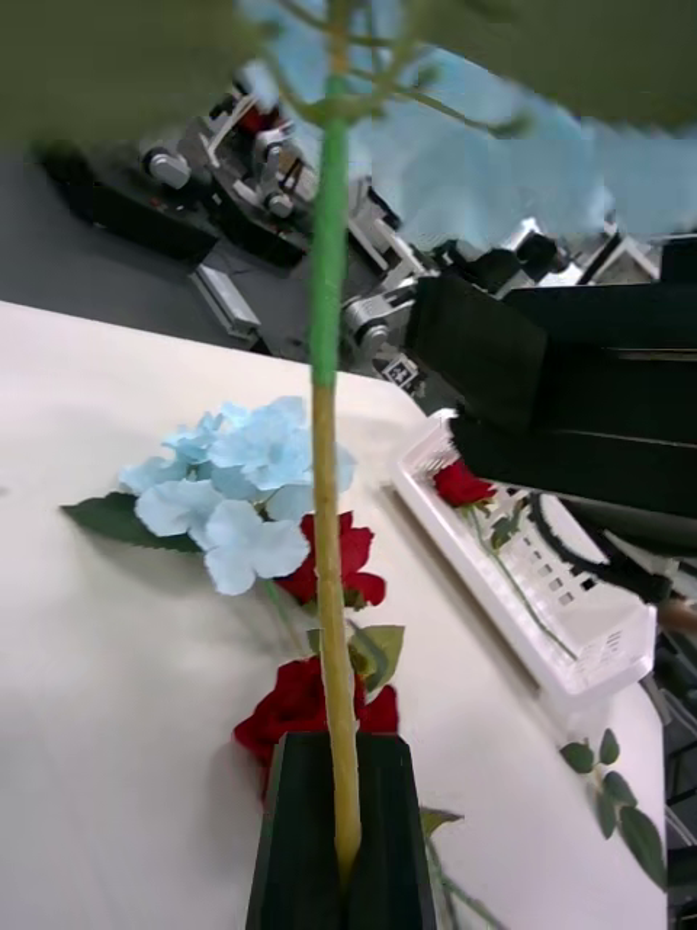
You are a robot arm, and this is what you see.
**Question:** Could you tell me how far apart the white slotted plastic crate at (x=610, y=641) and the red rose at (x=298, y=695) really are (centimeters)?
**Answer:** approx 58.0 cm

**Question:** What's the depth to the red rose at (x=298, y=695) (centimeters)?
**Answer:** It's roughly 32.3 cm from the lens.

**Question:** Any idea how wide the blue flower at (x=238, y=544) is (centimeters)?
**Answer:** Best guess: 5.6 cm.

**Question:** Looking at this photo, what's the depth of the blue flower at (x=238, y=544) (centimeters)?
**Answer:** Depth: 34.1 cm.

